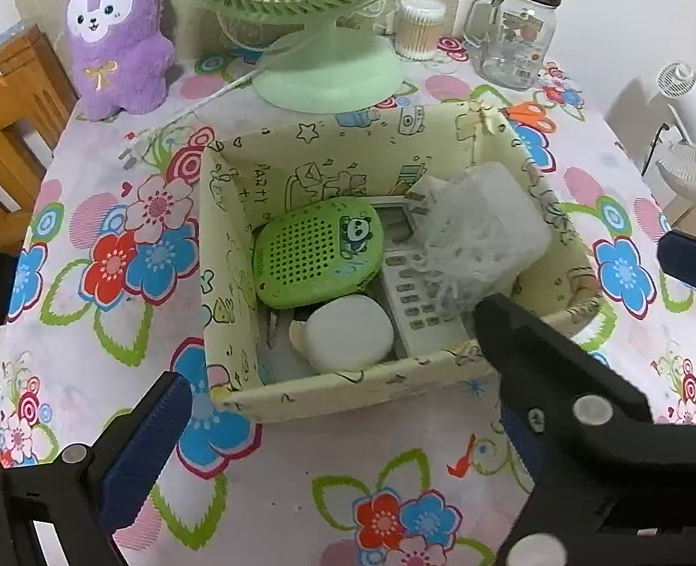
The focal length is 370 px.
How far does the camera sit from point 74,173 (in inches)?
12.61

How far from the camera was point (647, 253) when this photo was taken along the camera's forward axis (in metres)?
0.292

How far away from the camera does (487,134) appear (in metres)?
0.229

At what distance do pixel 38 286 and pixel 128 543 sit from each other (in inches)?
9.53

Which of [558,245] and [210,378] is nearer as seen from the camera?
[210,378]

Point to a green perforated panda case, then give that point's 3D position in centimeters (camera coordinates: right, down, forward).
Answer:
(316, 253), at (-2.0, -1.9, 23.7)

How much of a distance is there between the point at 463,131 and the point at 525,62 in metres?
0.229

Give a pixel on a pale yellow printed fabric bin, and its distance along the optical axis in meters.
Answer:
(352, 395), 0.161 meters

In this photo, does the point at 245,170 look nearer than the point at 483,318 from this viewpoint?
No

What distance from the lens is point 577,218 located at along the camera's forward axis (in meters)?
0.305

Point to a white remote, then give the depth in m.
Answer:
(416, 297), 0.228 m

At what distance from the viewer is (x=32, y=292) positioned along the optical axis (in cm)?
25.9

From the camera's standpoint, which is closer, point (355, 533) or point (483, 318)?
point (483, 318)

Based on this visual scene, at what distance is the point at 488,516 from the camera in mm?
202

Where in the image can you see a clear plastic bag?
(486, 222)

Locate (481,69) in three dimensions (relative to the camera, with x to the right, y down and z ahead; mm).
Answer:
(167, -264, 387)

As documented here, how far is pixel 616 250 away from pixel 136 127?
1.730ft

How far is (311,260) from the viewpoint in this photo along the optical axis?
236 mm

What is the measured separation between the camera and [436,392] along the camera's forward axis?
0.785ft

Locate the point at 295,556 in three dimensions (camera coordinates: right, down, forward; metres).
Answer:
(-0.033, 0.176, 0.190)

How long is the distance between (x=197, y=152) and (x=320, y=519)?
0.331 metres
